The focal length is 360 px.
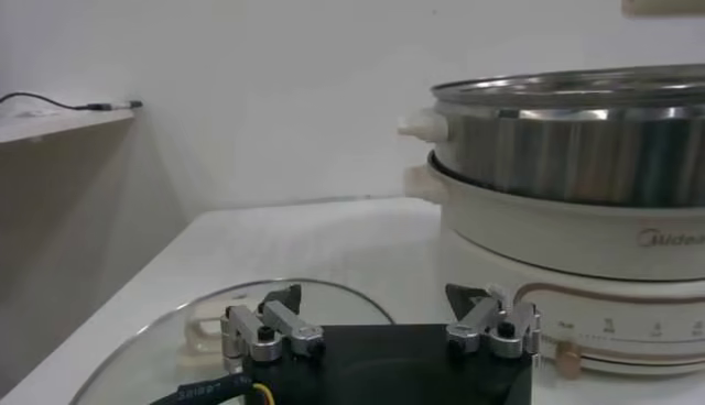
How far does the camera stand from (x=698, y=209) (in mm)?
217

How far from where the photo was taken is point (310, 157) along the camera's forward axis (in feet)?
2.36

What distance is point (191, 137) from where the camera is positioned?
2.343ft

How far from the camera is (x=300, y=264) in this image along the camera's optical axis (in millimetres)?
504

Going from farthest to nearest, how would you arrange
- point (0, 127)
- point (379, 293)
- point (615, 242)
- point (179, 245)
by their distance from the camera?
1. point (179, 245)
2. point (0, 127)
3. point (379, 293)
4. point (615, 242)

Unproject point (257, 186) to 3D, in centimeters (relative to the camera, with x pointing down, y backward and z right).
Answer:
(-4.5, -74.5, -19.5)

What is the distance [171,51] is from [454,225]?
2.005ft

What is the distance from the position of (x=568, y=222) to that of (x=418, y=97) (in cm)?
47.1

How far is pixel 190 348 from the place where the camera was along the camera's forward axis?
31.5 centimetres

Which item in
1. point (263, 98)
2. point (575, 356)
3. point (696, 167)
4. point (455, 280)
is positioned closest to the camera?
point (696, 167)

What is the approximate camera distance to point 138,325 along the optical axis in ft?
1.33

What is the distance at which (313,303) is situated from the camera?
411mm

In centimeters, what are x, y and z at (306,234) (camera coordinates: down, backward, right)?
(4.3, -59.9, -7.5)

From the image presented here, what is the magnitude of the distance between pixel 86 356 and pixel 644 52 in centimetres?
91.5

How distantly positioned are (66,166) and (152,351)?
0.60 meters

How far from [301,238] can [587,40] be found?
59.1 centimetres

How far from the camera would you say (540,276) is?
10.91 inches

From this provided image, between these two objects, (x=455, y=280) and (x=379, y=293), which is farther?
(x=379, y=293)

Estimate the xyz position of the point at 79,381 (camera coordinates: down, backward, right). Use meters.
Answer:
(0.159, -0.331, -0.251)

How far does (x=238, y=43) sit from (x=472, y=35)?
0.41 m

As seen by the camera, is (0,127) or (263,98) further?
(263,98)

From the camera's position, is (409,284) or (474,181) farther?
(409,284)

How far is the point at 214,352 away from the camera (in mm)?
317
